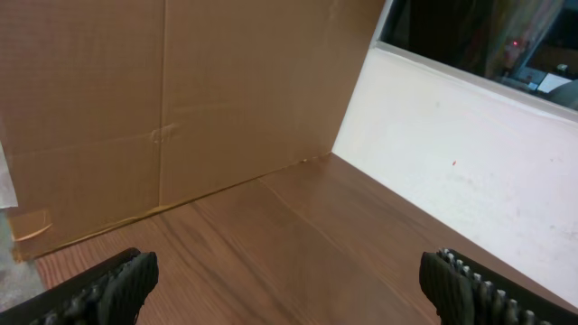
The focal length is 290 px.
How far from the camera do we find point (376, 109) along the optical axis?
2.862ft

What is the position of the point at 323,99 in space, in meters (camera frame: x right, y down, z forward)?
(0.089, -0.173, 0.805)

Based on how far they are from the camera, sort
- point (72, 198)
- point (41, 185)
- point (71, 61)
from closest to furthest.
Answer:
point (71, 61)
point (41, 185)
point (72, 198)

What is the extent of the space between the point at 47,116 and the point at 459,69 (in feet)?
2.731

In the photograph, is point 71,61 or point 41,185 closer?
point 71,61

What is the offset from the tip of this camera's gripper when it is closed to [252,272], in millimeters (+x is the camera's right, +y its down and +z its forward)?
(-69, 163, 431)

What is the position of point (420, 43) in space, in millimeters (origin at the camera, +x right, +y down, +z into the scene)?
(348, -321, 786)

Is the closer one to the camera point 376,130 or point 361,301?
point 361,301

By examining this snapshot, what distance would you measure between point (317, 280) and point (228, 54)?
44.0cm

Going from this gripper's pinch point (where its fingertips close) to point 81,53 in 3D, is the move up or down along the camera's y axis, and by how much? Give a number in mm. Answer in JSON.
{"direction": "up", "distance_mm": 168}

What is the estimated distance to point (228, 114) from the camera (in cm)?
58.5

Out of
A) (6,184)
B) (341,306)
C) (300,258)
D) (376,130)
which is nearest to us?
(6,184)

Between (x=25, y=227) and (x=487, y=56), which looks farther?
(x=487, y=56)

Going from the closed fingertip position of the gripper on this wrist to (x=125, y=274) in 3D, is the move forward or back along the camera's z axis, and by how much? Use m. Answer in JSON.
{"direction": "back", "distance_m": 0.019}

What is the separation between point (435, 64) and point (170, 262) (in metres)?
0.760

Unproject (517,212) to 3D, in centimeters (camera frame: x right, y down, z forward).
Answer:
(54.3, 11.9, 69.5)

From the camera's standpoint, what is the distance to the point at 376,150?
90.4cm

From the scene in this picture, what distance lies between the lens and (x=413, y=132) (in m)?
0.816

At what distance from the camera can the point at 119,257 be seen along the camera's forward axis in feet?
0.269

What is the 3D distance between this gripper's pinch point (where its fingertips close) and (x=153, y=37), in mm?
421

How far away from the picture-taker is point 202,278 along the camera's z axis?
0.489m

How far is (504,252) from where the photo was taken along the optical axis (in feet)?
2.401

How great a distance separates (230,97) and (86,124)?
24.6cm

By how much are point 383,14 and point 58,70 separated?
75.1 cm

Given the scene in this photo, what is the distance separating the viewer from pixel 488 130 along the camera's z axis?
69.9 centimetres

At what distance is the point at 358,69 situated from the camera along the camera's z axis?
854 mm

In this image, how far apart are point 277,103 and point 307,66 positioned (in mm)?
111
